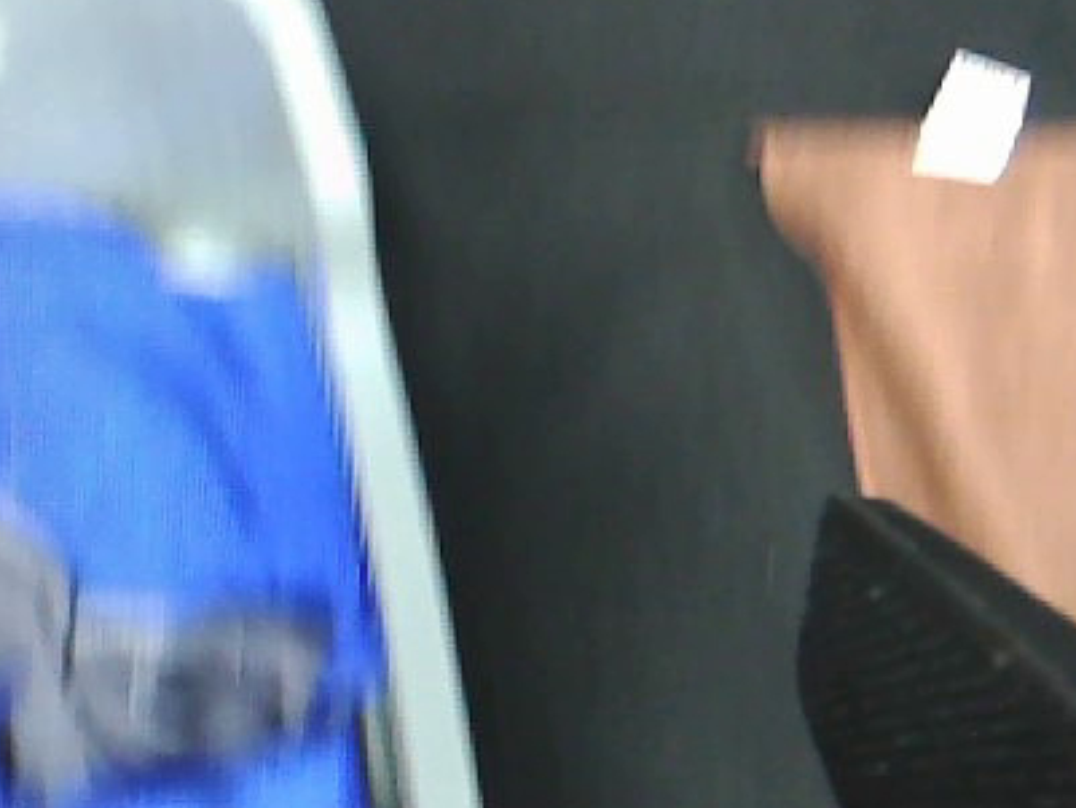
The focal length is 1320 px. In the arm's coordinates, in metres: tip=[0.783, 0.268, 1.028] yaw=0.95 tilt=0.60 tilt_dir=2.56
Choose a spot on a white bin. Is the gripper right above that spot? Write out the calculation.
White bin: at (97, 25)
Spot straight below the gripper: (368, 577)
Error right in the picture ≈ -0.069 m
Error up in the picture ≈ 0.133 m
Picture right, in the arm's axes = (cos(yaw), sin(yaw)) = (cos(0.95), sin(0.95)) = (0.582, 0.813)
Picture up, in the arm's axes = (-sin(yaw), cos(yaw)) = (-0.813, 0.582)
Move = error right × picture right + error up × picture up = -0.069 × (0.582, 0.813) + 0.133 × (-0.813, 0.582) = (-0.148, 0.021) m
Target = tip + move = (0.783, 0.268) + (-0.148, 0.021) = (0.635, 0.289) m
Length of the move = √((-0.148)² + 0.021²) = 0.149 m
Lined up (within 0.02 m)? 0.149 ≥ 0.02, so no
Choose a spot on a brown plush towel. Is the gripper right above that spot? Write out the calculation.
Brown plush towel: at (1034, 320)
Spot straight below the gripper: (368, 577)
Error right in the picture ≈ 0.213 m
Error up in the picture ≈ 0.085 m
Picture right, in the arm's axes = (cos(yaw), sin(yaw)) = (cos(0.95), sin(0.95)) = (0.582, 0.813)
Picture up, in the arm's axes = (-sin(yaw), cos(yaw)) = (-0.813, 0.582)
Move = error right × picture right + error up × picture up = 0.213 × (0.582, 0.813) + 0.085 × (-0.813, 0.582) = (0.055, 0.223) m
Target = tip + move = (0.783, 0.268) + (0.055, 0.223) = (0.838, 0.491) m
Length of the move = √(0.055² + 0.223²) = 0.230 m
Lined up (within 0.02 m)? 0.230 ≥ 0.02, so no
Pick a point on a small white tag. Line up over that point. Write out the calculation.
Small white tag: at (970, 130)
Spot straight below the gripper: (368, 577)
Error right in the picture ≈ 0.201 m
Error up in the picture ≈ 0.151 m
Picture right, in the arm's axes = (cos(yaw), sin(yaw)) = (cos(0.95), sin(0.95)) = (0.582, 0.813)
Picture up, in the arm's axes = (-sin(yaw), cos(yaw)) = (-0.813, 0.582)
Move = error right × picture right + error up × picture up = 0.201 × (0.582, 0.813) + 0.151 × (-0.813, 0.582) = (-0.006, 0.251) m
Target = tip + move = (0.783, 0.268) + (-0.006, 0.251) = (0.777, 0.519) m
Length of the move = √((-0.006)² + 0.251²) = 0.251 m
Lined up before moving (within 0.02 m)? 0.251 ≥ 0.02, so no
